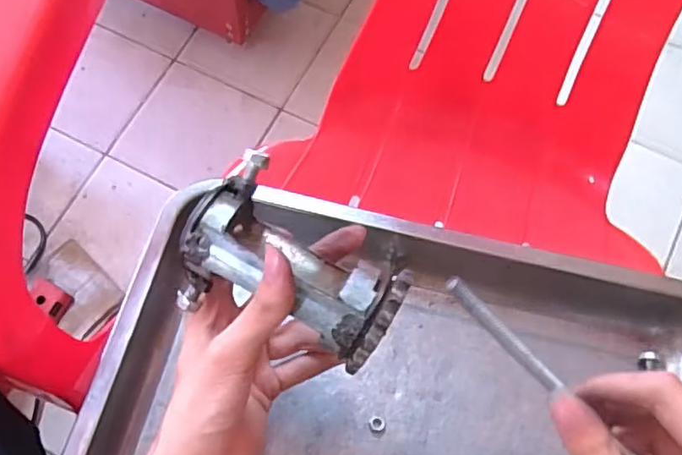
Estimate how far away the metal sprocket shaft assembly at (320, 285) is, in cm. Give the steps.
Opposite edges: (195, 205), (373, 353)
True size ≈ 11.6 cm
Size in the image = √((373 - 195)² + (353 - 205)²) = 231 px
Focal length ≈ 600 px
Depth = focal length · true size / size in the image = 600 · 11.6 / 231 = 30.1 cm
